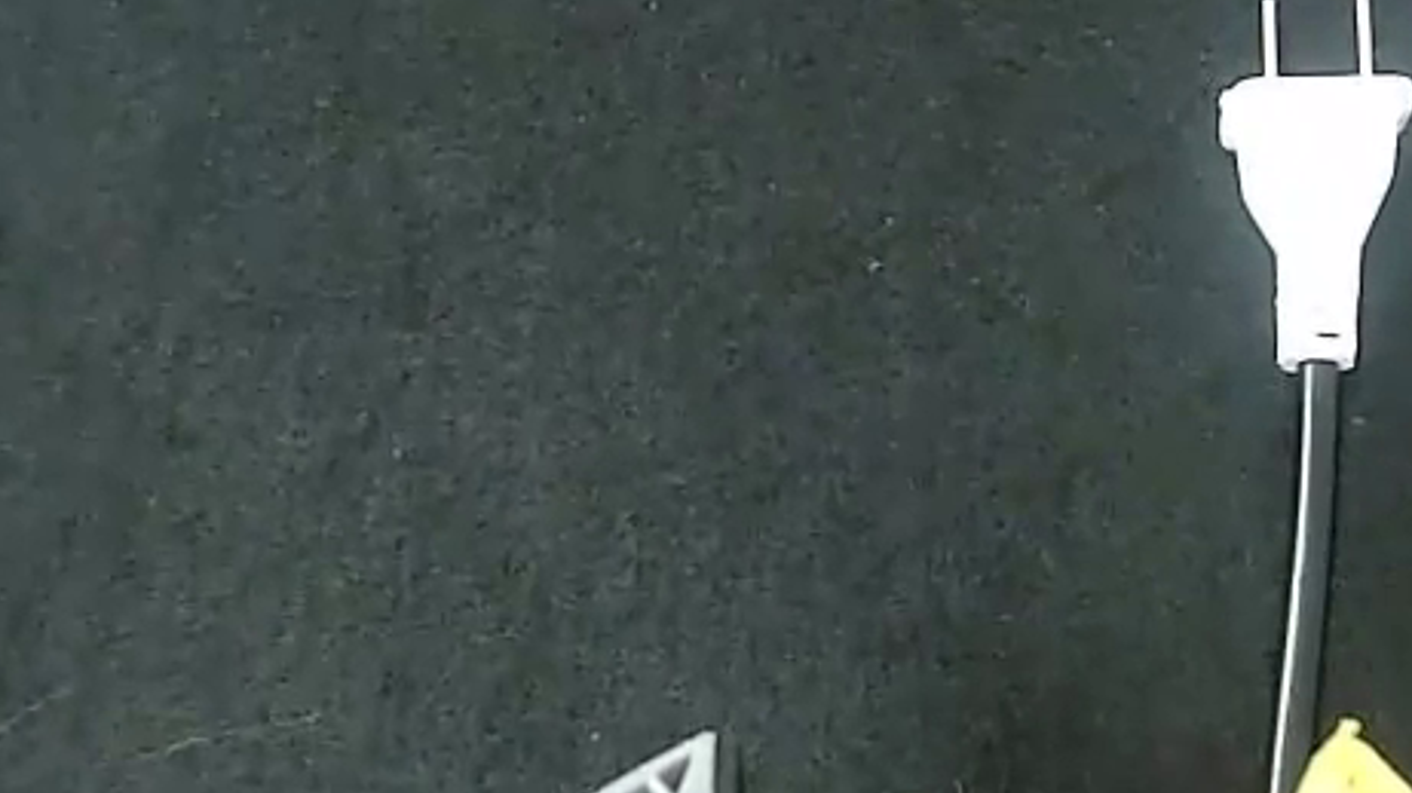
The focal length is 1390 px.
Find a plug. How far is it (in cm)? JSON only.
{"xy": [1312, 136], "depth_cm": 18.7}
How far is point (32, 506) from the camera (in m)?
0.191
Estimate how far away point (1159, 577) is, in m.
0.178
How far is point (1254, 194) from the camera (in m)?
0.188
